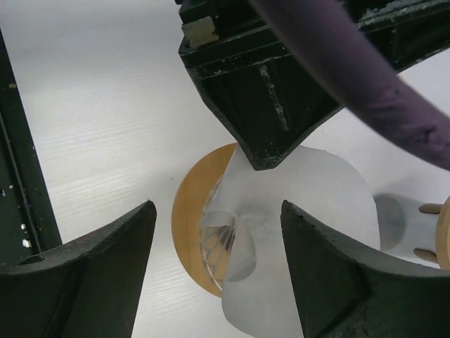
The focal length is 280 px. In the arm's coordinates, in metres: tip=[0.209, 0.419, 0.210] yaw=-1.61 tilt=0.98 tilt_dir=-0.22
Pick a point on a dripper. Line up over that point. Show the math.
Dripper: at (188, 219)
Where the gripper would land: (200, 205)
Gap right in the picture ≈ -0.008 m
Gap up in the picture ≈ -0.010 m
Picture right, in the arm's axes = (cos(yaw), sin(yaw)) = (cos(-1.61), sin(-1.61)) = (-0.039, -0.999)
Picture up, in the arm's axes = (-sin(yaw), cos(yaw)) = (0.999, -0.039)
Move = gap right · picture right + gap up · picture up = -0.008 · (-0.039, -0.999) + (-0.010) · (0.999, -0.039) = (-0.010, 0.008) m
Target = tip + move = (0.209, 0.419) + (-0.010, 0.008) = (0.199, 0.427) m
Distance to move = √((-0.010)² + 0.008²) = 0.013 m
Lined up before the move (within 0.02 m)? 0.013 < 0.02, so yes
